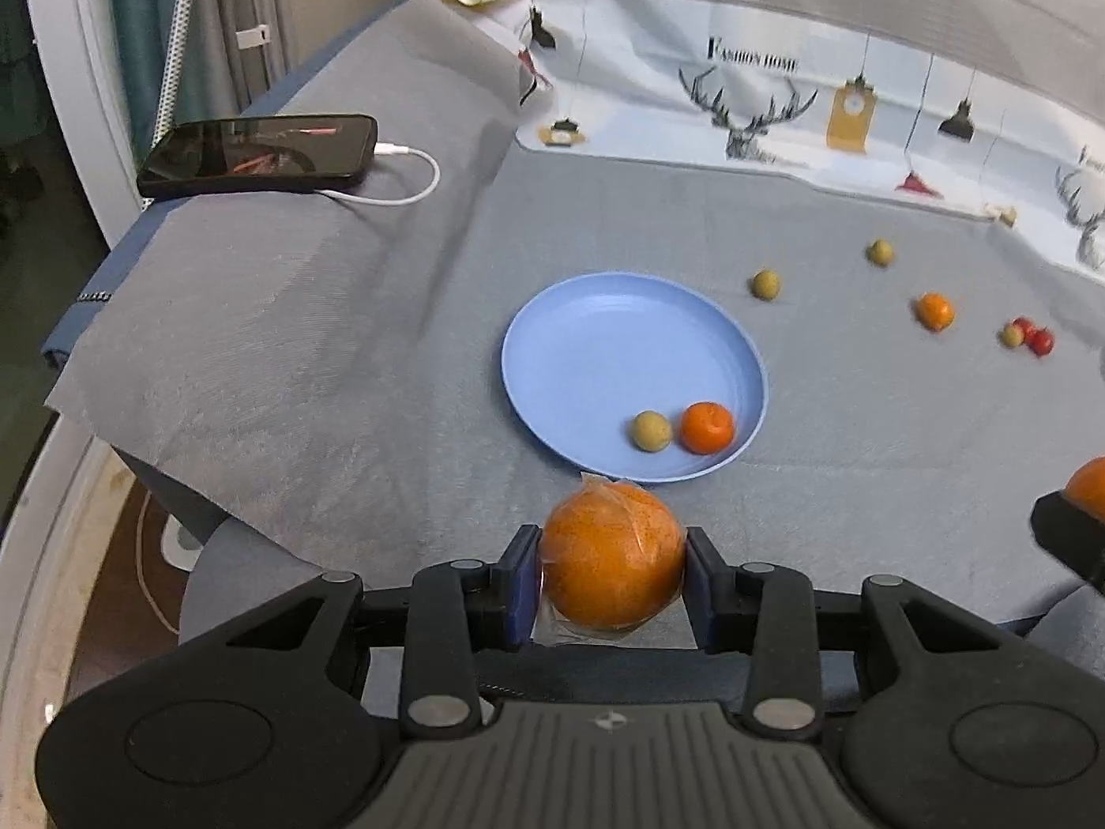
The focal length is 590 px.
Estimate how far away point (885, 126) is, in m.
0.70
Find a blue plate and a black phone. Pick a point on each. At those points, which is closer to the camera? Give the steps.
Blue plate: at (585, 337), depth: about 45.8 cm
Black phone: at (261, 156), depth: about 29.4 cm
Depths: 29.4 < 45.8
Closer: black phone
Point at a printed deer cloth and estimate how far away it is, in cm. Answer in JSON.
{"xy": [791, 99], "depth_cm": 68.7}
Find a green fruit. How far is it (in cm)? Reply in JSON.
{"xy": [650, 431], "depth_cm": 39.7}
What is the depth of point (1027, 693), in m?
0.05
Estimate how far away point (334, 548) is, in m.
0.27
